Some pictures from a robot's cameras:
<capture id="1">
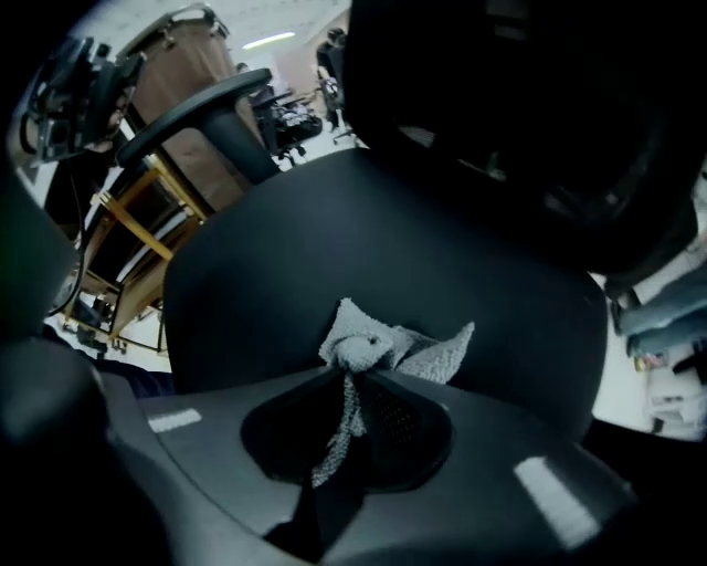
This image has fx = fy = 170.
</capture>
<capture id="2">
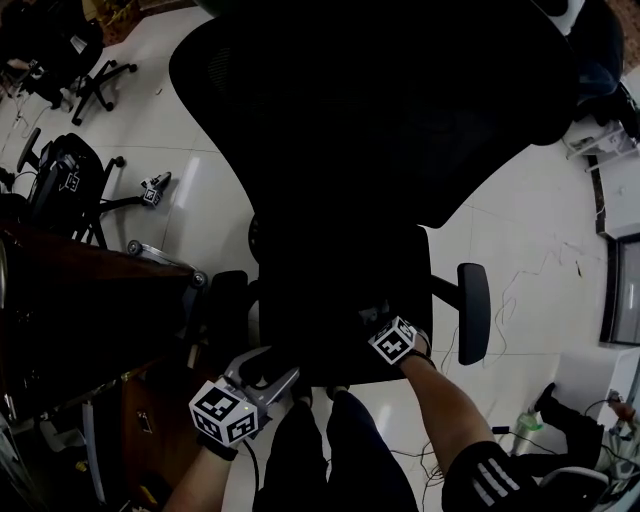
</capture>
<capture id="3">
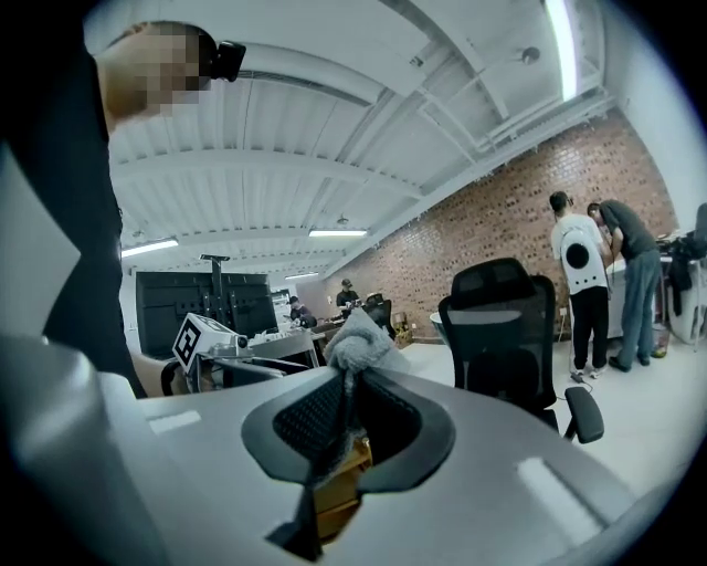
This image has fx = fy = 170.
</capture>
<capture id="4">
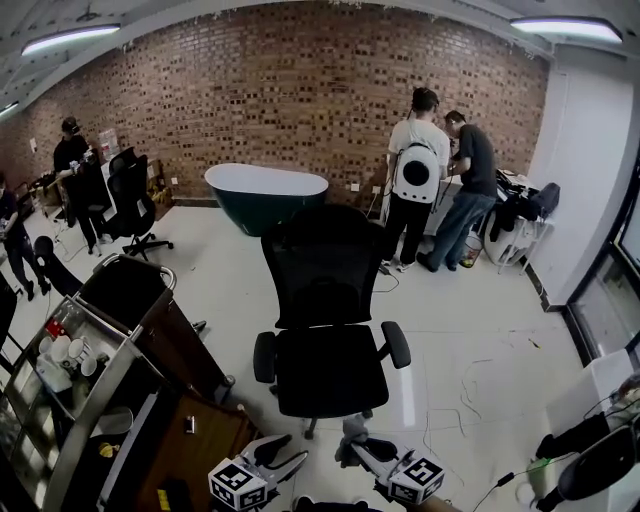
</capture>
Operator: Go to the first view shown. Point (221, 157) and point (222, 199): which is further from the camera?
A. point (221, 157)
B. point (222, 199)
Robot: B.
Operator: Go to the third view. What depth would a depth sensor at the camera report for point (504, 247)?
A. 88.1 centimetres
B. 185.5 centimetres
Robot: B.
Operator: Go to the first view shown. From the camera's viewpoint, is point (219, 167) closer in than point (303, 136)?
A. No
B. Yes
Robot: B.
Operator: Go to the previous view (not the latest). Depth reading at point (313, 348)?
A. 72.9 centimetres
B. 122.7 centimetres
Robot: A.
